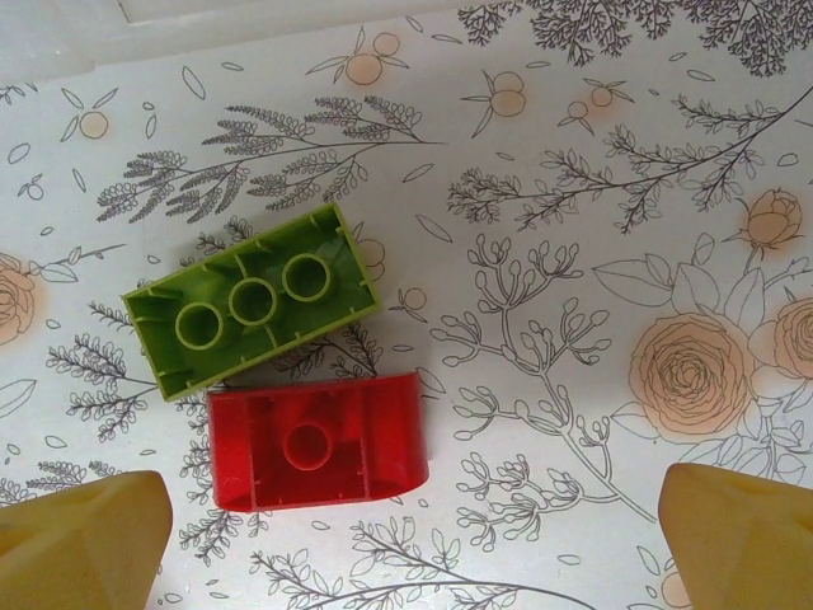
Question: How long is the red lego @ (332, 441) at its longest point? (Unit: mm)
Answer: 58

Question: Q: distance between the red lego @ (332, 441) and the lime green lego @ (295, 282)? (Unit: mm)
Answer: 45

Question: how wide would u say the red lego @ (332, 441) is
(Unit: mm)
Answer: 32

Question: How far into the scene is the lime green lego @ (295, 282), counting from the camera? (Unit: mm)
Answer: 139

